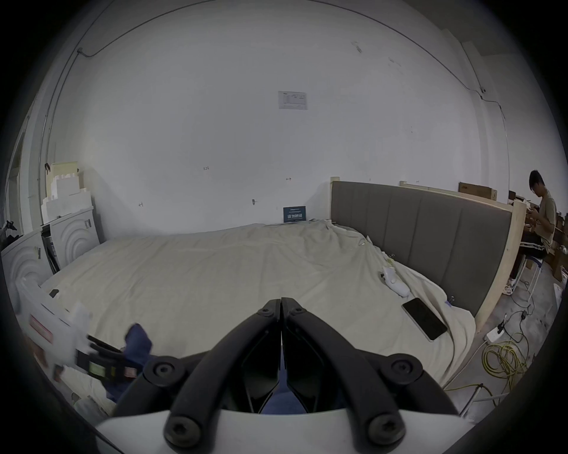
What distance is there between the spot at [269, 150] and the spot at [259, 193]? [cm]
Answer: 32.9 centimeters.
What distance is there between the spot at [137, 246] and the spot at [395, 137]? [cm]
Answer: 235.3 centimeters.
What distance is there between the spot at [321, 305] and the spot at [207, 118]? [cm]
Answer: 135.6 centimeters.
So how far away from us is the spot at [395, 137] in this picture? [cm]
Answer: 125.6 centimeters.
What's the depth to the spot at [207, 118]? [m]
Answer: 0.996 meters.
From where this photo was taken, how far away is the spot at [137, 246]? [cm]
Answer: 84.4 centimeters.
